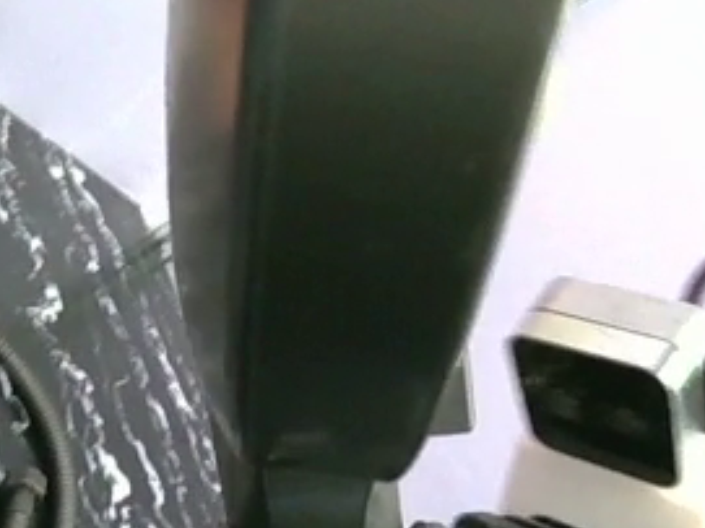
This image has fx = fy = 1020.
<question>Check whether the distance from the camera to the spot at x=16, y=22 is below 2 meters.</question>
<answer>Yes.</answer>
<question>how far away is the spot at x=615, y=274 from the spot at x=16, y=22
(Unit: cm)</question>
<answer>Best guess: 54.3 centimeters.</answer>
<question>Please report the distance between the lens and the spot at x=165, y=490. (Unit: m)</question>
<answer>I'd say 0.713 meters.</answer>
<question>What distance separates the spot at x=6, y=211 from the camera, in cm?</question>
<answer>It's about 74.5 centimeters away.</answer>
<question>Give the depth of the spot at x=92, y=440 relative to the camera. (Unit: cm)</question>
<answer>Looks like 65.7 centimeters.</answer>
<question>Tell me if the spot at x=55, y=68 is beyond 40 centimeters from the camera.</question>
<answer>Yes.</answer>
